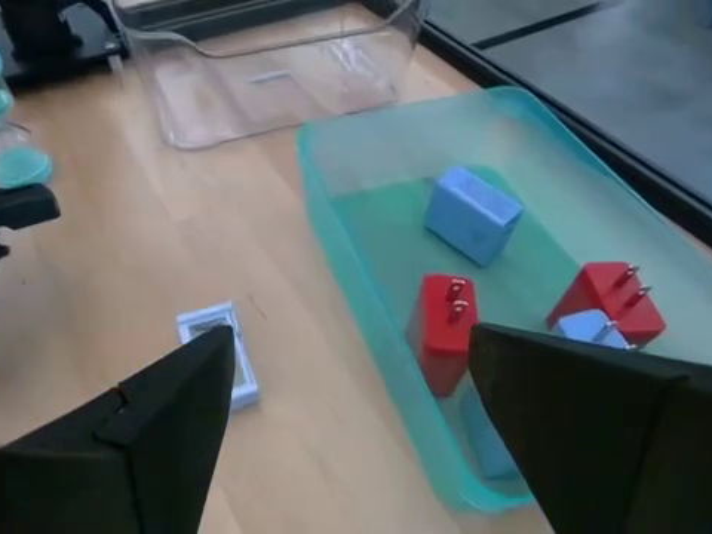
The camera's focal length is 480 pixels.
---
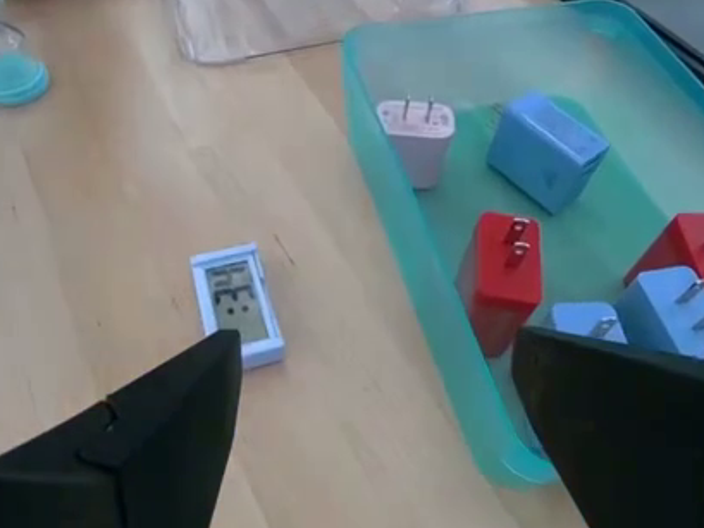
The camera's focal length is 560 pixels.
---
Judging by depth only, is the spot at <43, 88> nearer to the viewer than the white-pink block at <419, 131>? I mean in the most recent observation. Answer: No
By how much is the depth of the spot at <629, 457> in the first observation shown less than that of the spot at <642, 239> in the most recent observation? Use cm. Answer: 26.6 cm
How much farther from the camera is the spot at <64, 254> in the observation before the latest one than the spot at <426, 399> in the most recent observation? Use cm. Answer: 5.3 cm
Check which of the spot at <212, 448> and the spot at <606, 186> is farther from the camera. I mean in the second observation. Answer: The spot at <606, 186>
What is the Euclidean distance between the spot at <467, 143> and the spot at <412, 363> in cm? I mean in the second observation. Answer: 16.1 cm
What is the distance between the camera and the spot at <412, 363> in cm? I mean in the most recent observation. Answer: 27.9 cm
